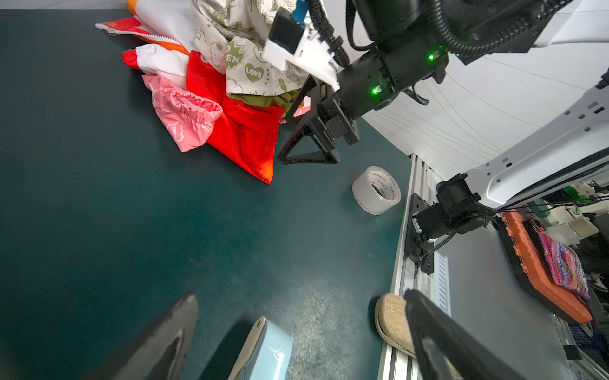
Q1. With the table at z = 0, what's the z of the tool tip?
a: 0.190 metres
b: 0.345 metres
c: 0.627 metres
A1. a: 0.190 metres

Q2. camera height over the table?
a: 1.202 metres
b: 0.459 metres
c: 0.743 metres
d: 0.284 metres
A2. d: 0.284 metres

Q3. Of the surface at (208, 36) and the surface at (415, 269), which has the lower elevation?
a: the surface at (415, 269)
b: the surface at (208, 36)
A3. a: the surface at (415, 269)

